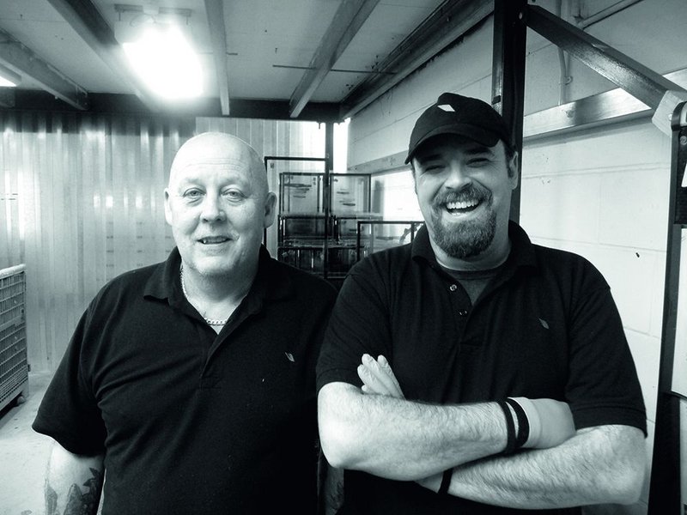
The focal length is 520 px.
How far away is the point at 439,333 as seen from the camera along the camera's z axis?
121 cm

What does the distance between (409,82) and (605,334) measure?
3.05 metres

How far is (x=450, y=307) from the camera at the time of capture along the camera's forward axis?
1.25m

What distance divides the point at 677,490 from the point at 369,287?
2.56 ft

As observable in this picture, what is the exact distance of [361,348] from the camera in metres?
1.24

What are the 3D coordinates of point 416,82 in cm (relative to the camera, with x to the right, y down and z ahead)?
(52, -123, 368)

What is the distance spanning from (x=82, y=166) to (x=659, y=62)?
527 centimetres

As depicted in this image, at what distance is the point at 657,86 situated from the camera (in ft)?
4.23

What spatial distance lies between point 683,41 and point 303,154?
4343 mm

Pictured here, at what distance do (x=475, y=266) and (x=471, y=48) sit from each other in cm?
198

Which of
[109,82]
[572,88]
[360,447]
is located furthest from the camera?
[109,82]

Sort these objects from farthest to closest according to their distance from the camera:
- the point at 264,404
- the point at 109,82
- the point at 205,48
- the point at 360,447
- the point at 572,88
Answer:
the point at 109,82 → the point at 205,48 → the point at 572,88 → the point at 264,404 → the point at 360,447

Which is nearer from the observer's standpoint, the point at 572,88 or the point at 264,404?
the point at 264,404

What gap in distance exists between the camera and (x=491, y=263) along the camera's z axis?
1314 millimetres

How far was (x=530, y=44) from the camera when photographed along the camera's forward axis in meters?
2.30

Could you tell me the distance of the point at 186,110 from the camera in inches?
208

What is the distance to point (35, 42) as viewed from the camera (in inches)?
140

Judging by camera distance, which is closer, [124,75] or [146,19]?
[146,19]

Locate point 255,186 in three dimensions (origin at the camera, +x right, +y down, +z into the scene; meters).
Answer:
(-0.24, -0.20, 1.45)

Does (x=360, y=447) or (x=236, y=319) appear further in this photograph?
(x=236, y=319)

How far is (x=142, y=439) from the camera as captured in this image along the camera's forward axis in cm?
131

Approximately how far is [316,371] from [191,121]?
4.77 m

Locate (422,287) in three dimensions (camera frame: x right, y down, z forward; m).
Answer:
(0.19, 0.07, 1.28)
